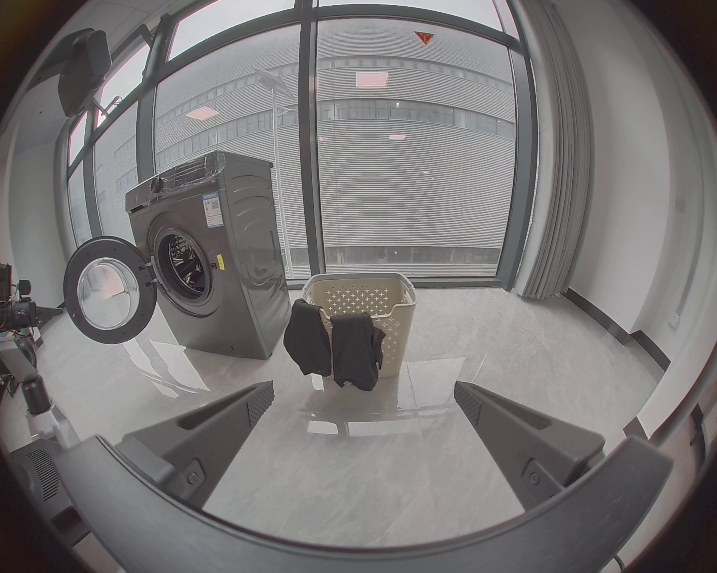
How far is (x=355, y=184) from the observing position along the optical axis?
1.157 meters

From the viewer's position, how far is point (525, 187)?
1.002 m

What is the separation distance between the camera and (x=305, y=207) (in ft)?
3.593

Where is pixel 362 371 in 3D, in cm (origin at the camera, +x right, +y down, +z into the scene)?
(1.3, 27.1, 58.6)

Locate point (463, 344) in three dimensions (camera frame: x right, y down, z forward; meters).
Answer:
(0.519, 0.290, 0.868)

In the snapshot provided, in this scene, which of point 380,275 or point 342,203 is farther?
point 342,203

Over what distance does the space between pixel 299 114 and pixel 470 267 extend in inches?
62.65

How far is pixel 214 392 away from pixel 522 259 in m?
2.023

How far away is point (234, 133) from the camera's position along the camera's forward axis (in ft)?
3.064

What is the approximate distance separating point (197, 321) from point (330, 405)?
682mm

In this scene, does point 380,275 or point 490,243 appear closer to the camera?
point 380,275

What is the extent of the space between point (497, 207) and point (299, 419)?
5.697 feet

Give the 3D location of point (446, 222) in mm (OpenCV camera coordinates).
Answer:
(619, -450, 1270)

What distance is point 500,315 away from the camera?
1.061 meters

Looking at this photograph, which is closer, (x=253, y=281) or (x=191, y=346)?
(x=253, y=281)

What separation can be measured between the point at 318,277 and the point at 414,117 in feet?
3.764

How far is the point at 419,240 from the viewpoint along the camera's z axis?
1.335m

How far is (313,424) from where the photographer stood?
552 millimetres

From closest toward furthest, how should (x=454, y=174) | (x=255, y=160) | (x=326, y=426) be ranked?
(x=326, y=426)
(x=255, y=160)
(x=454, y=174)

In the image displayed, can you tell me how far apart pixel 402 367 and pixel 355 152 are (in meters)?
1.222

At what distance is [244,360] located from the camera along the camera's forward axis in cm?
79.2

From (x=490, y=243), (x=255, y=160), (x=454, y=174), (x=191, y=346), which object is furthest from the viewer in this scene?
(x=490, y=243)

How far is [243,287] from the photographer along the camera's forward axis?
2.070 ft
